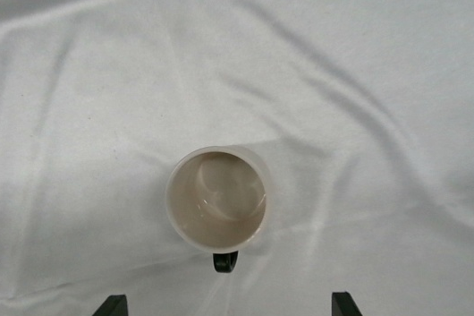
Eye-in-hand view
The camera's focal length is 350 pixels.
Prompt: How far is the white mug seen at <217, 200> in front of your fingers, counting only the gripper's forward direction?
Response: About 223 mm, forward only.

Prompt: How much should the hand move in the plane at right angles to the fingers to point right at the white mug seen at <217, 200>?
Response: 28 mm left and 3 mm up in the tool frame.

